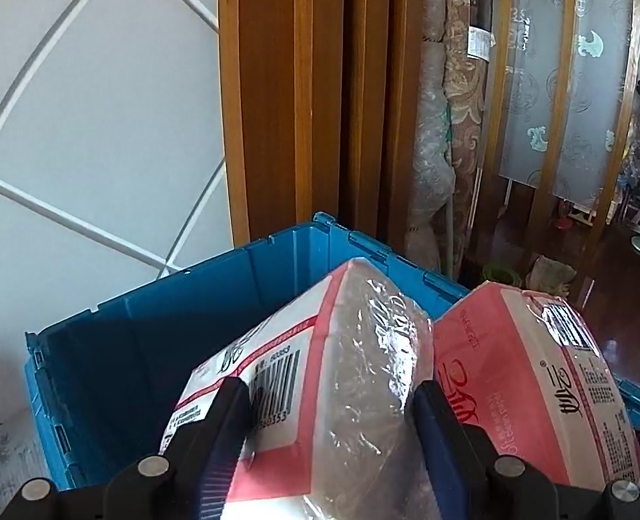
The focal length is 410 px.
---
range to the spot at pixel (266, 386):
0.124 m.
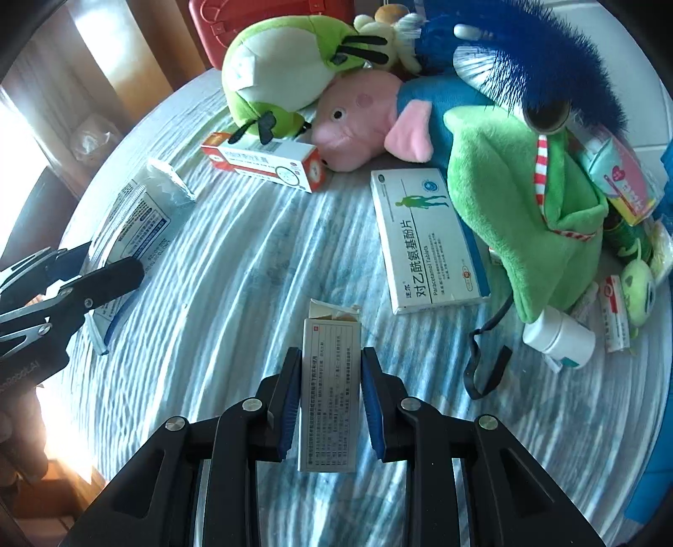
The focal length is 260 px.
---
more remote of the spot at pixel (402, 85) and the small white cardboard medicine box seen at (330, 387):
The spot at pixel (402, 85).
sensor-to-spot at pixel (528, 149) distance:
0.103 m.
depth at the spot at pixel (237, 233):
0.214 m.
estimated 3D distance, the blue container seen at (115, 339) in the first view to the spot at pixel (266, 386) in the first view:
0.362 m.
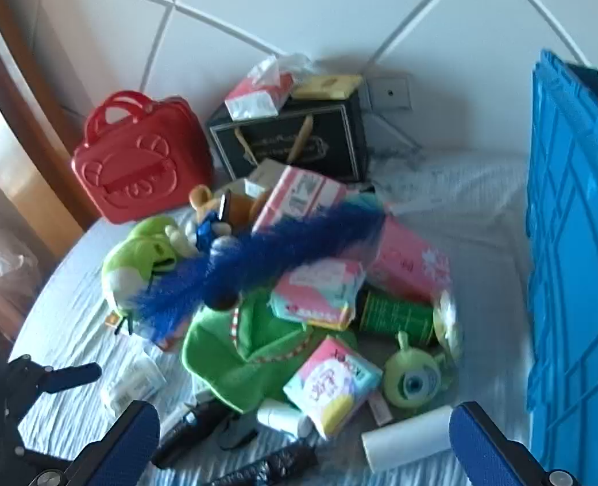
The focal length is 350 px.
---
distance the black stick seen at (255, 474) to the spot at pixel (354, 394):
0.155 m.
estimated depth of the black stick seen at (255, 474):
0.331 m.
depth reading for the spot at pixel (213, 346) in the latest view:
0.359 m.
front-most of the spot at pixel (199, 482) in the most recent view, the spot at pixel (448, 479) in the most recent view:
The spot at pixel (448, 479) in the most recent view.
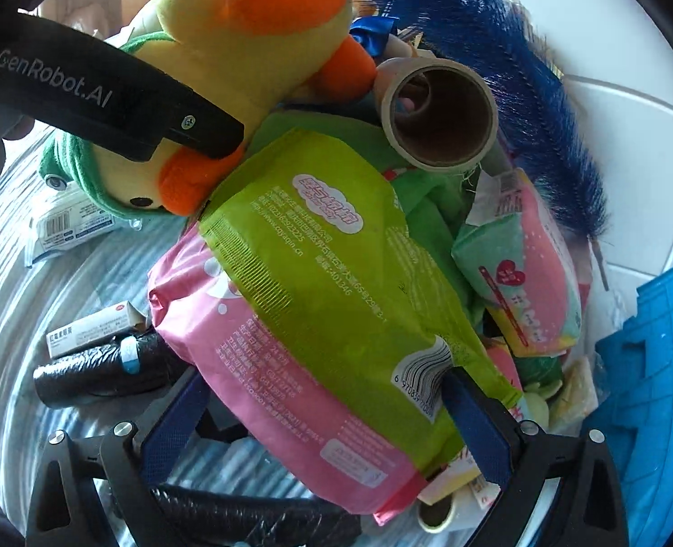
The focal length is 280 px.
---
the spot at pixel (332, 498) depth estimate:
0.076 m.
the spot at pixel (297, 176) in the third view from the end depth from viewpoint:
0.201 m.
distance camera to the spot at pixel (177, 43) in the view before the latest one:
0.597 m.
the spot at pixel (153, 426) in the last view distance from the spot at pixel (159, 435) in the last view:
0.004 m.
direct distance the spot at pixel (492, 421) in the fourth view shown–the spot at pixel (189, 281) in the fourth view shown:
0.111 m.
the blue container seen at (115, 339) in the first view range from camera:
0.413 m.
